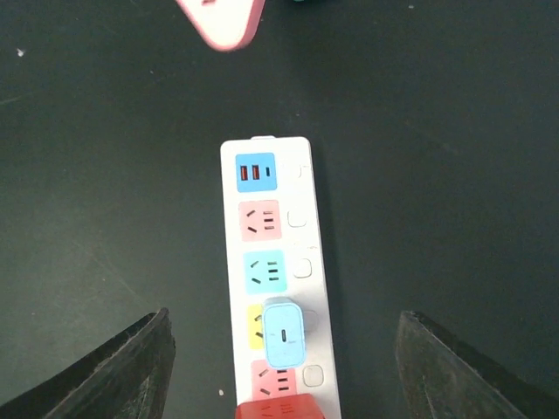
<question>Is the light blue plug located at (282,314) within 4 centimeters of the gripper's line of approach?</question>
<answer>no</answer>
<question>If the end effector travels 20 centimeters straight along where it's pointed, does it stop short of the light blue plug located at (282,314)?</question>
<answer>no</answer>
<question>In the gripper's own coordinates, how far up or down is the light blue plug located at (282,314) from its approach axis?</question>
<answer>9.1 centimeters down</answer>
